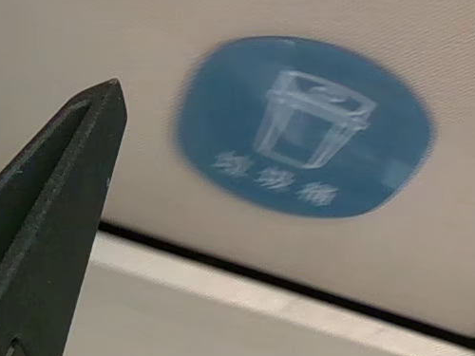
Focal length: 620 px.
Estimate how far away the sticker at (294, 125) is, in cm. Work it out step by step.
Real size ~ 9.2 cm
Endpoints: (184, 95), (423, 160)
Size in the image = sqrt((423 - 184)**2 + (160 - 95)**2) = 248 px
Depth = focal length * real size / size in the image = 620 * 9.2 / 248 = 23.0 cm
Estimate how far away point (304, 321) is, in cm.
29.5
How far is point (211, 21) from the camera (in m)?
0.195
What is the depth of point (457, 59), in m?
0.205
